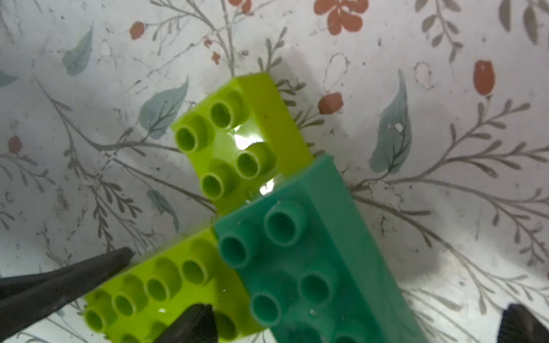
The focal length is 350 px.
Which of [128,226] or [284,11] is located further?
[128,226]

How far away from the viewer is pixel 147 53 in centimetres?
15.1

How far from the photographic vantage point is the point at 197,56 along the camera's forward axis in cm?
13.9

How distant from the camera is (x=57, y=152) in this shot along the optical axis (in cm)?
19.6

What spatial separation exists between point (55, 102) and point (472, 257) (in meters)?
0.188

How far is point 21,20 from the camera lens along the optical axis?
0.592 ft

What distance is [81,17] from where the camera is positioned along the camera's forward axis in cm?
16.2

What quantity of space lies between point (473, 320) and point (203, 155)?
104mm

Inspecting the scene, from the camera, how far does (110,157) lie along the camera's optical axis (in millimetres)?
179

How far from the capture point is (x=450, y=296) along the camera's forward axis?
0.383 ft

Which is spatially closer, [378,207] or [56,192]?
[378,207]

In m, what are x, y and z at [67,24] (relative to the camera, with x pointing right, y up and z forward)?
(-0.084, 0.059, 0.168)

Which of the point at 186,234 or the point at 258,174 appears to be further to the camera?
the point at 186,234

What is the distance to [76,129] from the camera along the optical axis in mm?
184

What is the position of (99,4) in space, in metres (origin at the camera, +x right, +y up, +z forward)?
(-0.068, 0.063, 0.155)

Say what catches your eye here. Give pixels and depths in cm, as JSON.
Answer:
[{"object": "dark green brick", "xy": [327, 296], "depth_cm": 8.8}]

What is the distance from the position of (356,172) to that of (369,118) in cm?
1.9

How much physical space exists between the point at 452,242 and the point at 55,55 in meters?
0.180
